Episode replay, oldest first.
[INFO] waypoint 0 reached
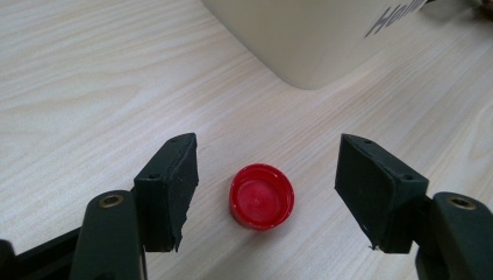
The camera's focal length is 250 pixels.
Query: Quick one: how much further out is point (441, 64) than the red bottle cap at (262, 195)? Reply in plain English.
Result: Around 9.7 centimeters deeper.
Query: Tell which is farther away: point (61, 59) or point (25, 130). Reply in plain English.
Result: Point (61, 59) is further away.
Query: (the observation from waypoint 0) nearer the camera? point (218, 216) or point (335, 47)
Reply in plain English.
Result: Point (218, 216) is closer to the camera.
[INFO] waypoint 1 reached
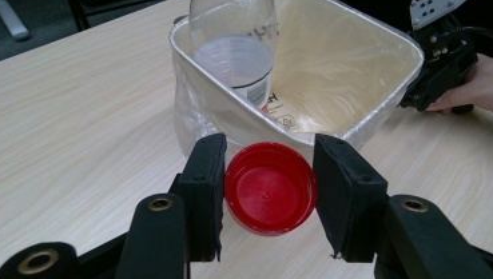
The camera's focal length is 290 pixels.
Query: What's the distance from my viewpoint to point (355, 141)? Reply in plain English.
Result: The depth is 18.1 centimeters.
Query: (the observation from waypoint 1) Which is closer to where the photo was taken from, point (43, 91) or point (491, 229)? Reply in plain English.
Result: Closer: point (491, 229)
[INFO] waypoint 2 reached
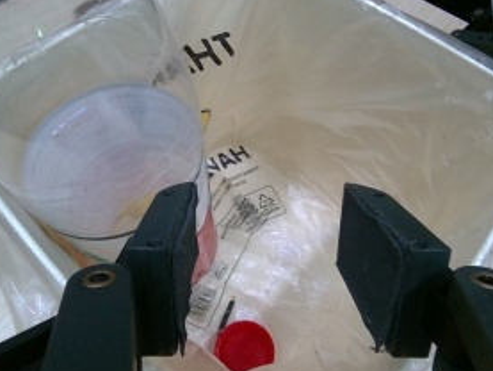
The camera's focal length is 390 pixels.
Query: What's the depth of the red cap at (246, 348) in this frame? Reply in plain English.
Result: 21.5 centimeters from the camera.
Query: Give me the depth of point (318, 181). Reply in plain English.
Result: 26.0 centimeters or so.
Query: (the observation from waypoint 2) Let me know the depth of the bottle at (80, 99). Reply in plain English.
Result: Close to 8.9 centimeters.
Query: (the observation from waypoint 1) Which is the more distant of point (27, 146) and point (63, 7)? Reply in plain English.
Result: Point (63, 7) is deeper.
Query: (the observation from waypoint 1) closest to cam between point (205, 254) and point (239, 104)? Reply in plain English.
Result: Point (205, 254) is closer.
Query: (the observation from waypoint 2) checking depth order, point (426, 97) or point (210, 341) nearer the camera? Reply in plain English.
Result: Looks like point (426, 97).
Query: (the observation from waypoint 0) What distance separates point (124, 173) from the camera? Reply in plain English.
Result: Roughly 12.9 centimeters from the viewpoint.
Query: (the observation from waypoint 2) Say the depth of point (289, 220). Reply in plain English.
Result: Depth: 26.3 centimeters.
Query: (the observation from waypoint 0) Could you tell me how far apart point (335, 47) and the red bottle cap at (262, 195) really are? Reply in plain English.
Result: Estimated: 9.7 centimeters.
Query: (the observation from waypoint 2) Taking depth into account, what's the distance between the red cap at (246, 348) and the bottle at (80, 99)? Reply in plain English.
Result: Best guess: 17.3 centimeters.
